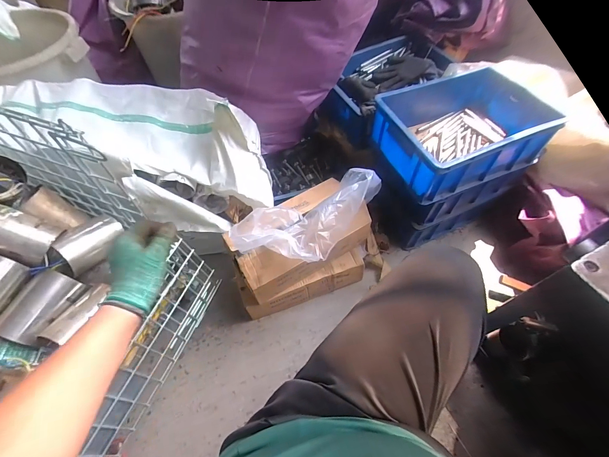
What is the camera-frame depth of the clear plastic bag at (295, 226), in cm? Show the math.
Opposite edges: (233, 248), (380, 186)
Real span across the line of sight ≈ 37.4 cm
Apparent span = √((380 - 233)² + (248 - 186)²) = 160 px
Focal length ≈ 300 px
Depth = focal length · real span / apparent span = 300 · 37.4 / 160 = 70.1 cm
